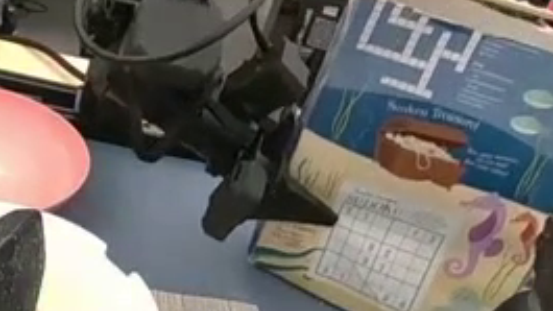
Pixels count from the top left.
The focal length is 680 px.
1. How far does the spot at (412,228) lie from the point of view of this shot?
0.505 m.
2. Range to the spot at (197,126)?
0.458 m.
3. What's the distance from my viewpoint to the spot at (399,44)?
0.443 m.
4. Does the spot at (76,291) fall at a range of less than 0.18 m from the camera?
Nope.
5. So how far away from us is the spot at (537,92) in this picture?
0.442 m.
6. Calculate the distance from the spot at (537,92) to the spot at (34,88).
0.456 m.
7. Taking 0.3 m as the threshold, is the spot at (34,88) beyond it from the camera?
Yep.
